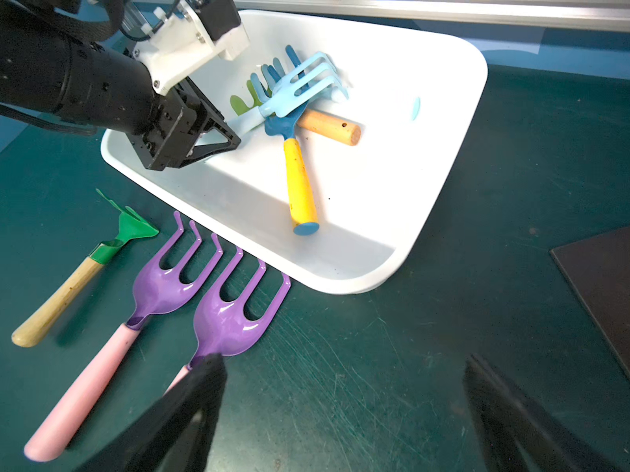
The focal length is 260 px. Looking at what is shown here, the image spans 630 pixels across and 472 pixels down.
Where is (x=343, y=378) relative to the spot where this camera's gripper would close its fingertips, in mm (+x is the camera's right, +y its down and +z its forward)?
(15, 59, 117)

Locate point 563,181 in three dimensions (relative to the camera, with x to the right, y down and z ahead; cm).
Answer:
(23.3, -4.7, 22.6)

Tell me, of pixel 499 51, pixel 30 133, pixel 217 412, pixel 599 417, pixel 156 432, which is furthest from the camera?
pixel 30 133

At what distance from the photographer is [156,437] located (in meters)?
0.073

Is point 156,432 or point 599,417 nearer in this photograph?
point 156,432

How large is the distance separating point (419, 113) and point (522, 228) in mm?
158

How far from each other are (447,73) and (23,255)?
1.806 feet

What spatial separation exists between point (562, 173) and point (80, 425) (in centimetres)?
49.0

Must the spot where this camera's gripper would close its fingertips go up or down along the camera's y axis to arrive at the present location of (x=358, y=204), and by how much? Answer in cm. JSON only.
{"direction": "up", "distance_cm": 7.9}

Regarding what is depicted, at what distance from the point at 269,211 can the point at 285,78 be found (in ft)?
0.501

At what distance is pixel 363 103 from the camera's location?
328mm

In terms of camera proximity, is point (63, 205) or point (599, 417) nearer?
point (599, 417)

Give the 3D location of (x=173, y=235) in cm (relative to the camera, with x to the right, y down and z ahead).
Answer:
(-16.0, -0.2, 31.9)

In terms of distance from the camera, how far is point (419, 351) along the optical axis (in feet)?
0.676

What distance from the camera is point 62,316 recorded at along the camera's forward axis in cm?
31.7

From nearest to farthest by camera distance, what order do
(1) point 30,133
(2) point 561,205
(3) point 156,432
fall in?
(3) point 156,432 < (2) point 561,205 < (1) point 30,133

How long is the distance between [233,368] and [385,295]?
146 millimetres

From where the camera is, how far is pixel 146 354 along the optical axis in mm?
271

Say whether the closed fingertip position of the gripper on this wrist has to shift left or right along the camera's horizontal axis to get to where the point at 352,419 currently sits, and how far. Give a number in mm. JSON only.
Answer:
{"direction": "right", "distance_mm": 20}

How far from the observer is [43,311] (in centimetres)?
29.7

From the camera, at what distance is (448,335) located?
20.5cm

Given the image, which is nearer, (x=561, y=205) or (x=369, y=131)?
(x=561, y=205)

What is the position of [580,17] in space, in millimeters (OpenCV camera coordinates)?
(239, -183, 209)

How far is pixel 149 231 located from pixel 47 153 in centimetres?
30.5

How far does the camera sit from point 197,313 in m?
0.262

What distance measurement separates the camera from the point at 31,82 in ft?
0.545

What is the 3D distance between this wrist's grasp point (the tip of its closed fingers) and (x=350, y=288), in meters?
0.077
